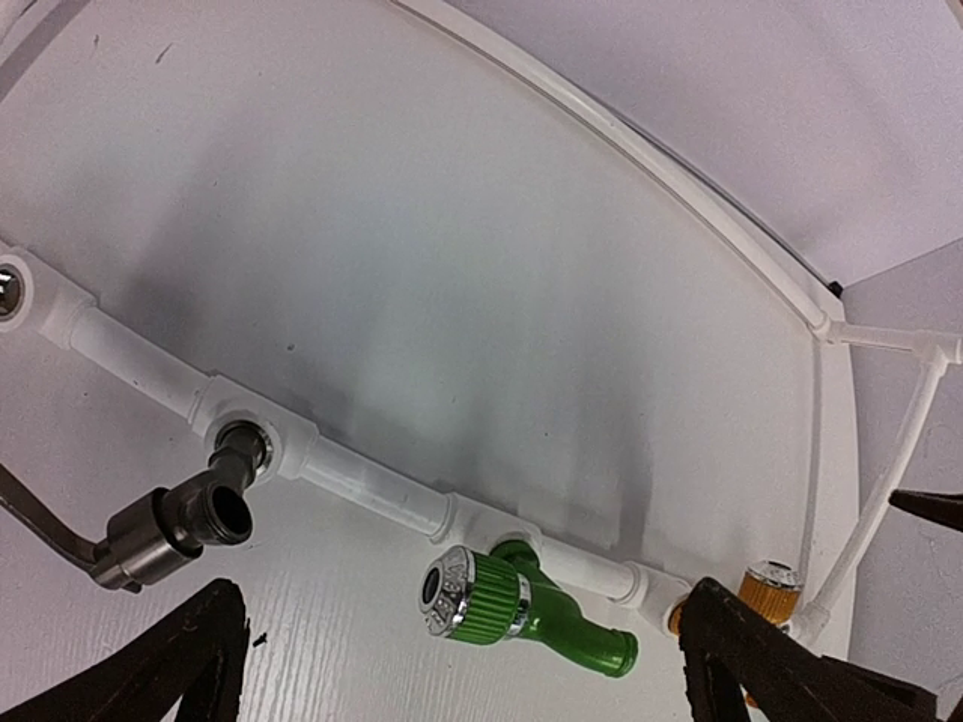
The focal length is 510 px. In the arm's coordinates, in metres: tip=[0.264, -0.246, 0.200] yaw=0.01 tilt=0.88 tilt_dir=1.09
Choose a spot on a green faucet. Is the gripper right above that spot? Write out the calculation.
Green faucet: pixel (492, 597)
Where the gripper would land: (291, 538)
Offset right in the image ~ 0.049 m
Offset up in the image ~ -0.013 m
Image right, in the arm's axes = (cos(yaw), sin(yaw)) = (cos(0.01), sin(0.01)) = (1.000, 0.010)
Image up, in the arm's axes = (-sin(yaw), cos(yaw)) = (-0.010, 1.000)
Move = offset right * image right + offset up * image up = 0.049 * (1.000, 0.010) + (-0.013) * (-0.010, 1.000) = (0.049, -0.013) m
Target = tip + move = (0.264, -0.246) + (0.049, -0.013) = (0.313, -0.259) m
Distance to move = sqrt(0.049**2 + (-0.013)**2) = 0.051 m
Lined up (within 0.02 m)? 0.051 >= 0.02, so no
